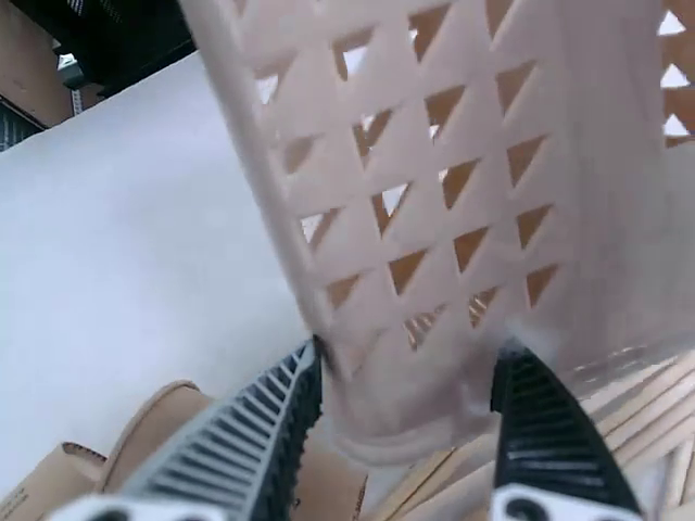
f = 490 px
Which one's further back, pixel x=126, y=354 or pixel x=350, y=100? Pixel x=126, y=354.
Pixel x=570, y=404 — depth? 9.7 centimetres.
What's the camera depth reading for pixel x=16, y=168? 36.1 centimetres.
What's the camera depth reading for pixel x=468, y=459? 21.3 centimetres.
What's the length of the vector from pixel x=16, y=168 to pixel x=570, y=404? 40.2 centimetres.
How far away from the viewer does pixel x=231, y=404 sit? 10.0 centimetres.
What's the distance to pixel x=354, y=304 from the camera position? 11.4 centimetres.
